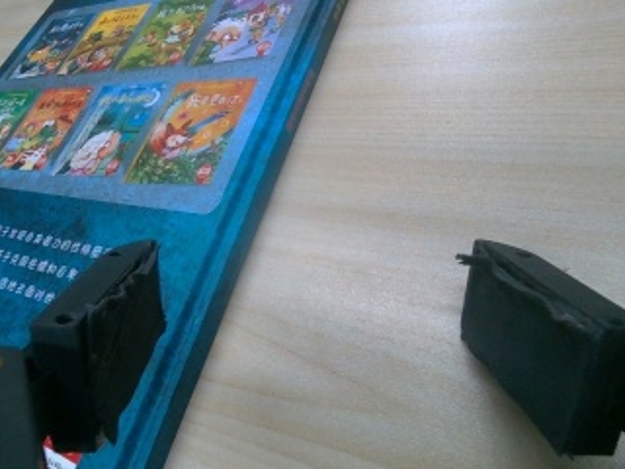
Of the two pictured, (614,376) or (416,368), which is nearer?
(614,376)

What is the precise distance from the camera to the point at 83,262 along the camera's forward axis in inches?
6.33

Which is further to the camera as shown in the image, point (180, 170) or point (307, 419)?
point (180, 170)

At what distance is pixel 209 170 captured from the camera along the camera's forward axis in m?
0.16

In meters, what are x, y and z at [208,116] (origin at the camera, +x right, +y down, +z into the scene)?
(-0.045, -0.051, 0.180)

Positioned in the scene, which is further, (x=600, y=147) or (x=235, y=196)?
(x=235, y=196)

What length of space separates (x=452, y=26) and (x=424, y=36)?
1.0cm

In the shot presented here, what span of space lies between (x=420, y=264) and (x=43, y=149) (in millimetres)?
194

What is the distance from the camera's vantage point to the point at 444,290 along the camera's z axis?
0.402 ft

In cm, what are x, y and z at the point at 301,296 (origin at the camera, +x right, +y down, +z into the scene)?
(-0.4, 1.9, 13.3)

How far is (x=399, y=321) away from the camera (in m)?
0.12

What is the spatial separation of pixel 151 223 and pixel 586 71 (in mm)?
158

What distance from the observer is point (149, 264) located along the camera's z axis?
86 mm

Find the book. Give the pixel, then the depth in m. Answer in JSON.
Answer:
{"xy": [84, 167], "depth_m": 0.189}

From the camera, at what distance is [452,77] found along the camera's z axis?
0.519ft

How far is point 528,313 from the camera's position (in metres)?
0.07

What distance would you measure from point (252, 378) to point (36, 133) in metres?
0.19

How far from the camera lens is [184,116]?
18.4 centimetres
